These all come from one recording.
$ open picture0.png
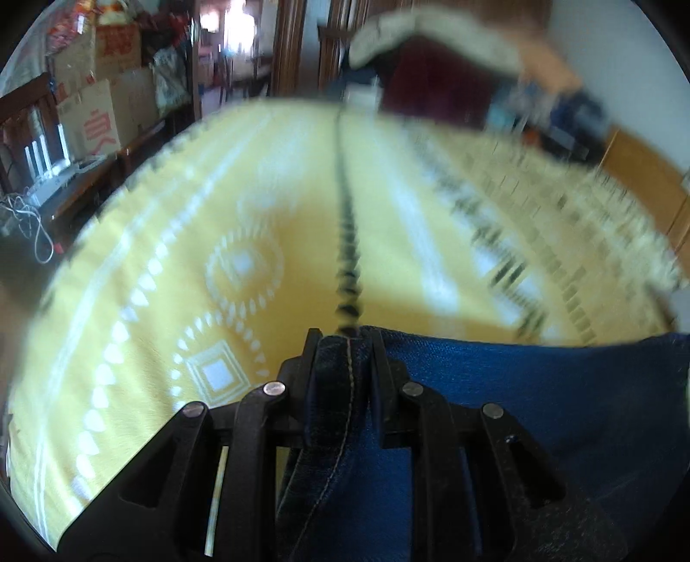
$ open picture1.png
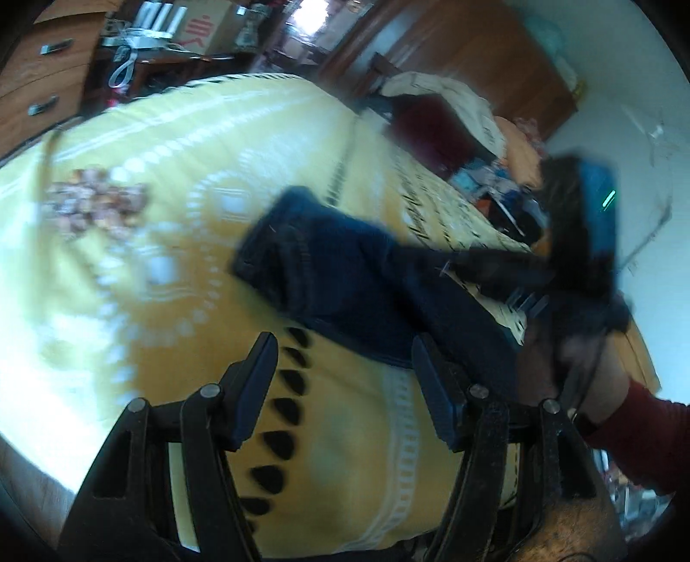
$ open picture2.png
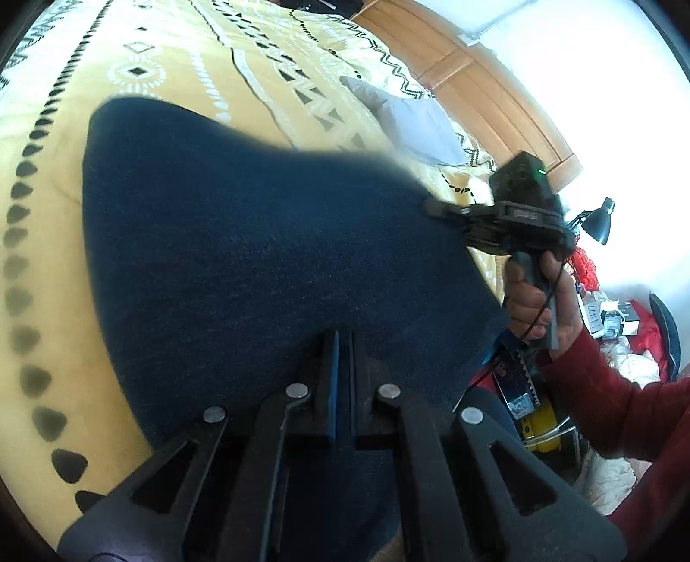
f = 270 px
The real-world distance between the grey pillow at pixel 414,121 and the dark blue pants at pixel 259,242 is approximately 0.68 m.
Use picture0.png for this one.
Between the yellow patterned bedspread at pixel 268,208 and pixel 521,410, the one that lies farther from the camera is the yellow patterned bedspread at pixel 268,208.
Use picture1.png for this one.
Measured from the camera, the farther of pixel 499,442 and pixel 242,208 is pixel 242,208.
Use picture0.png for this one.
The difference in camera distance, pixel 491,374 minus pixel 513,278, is -0.11 m.
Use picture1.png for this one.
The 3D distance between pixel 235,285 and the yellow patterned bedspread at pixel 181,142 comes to 0.16 m.
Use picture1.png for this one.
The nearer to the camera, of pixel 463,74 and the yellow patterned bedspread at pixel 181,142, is the yellow patterned bedspread at pixel 181,142.
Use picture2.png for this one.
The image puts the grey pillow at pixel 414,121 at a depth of 0.63 m.
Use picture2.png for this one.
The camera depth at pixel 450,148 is 0.65 m.
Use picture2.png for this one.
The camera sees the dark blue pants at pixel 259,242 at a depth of 0.15 m.
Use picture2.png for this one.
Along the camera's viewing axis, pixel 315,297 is 0.15 m out.
